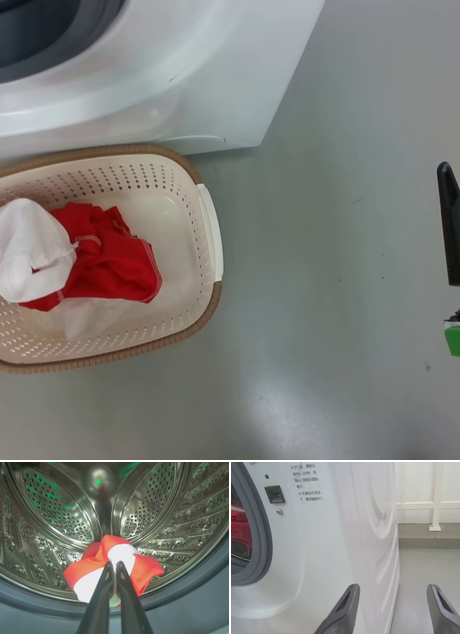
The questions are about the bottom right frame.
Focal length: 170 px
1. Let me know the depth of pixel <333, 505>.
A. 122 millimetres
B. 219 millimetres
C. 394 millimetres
B.
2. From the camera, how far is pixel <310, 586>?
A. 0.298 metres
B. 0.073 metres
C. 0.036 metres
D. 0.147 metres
A.
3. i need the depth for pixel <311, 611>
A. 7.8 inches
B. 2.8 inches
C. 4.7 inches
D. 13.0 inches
D.
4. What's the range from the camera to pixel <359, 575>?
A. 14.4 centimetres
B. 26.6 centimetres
B.
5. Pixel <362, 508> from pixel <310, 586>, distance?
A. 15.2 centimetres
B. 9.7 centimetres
A.
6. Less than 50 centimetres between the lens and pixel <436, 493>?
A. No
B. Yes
A.
